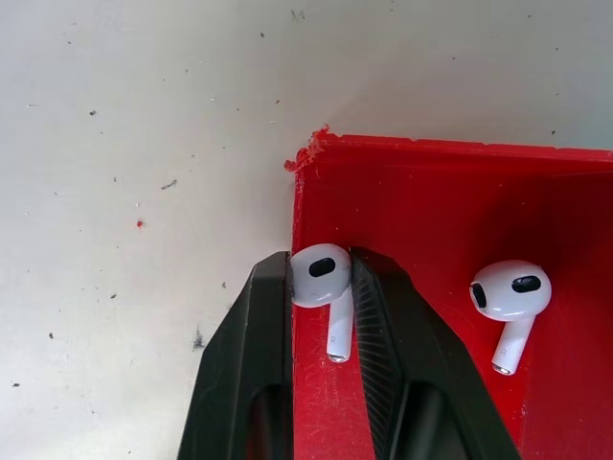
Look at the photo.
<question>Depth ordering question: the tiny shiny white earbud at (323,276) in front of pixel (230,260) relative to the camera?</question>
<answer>yep</answer>
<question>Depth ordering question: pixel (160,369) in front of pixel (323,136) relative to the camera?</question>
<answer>nope</answer>
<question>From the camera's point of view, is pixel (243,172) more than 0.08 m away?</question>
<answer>yep</answer>
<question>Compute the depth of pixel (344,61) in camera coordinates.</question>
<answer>0.10 m</answer>
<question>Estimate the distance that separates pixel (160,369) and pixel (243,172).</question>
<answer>0.07 m</answer>
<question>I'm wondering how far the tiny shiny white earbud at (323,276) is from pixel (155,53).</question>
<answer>0.08 m</answer>
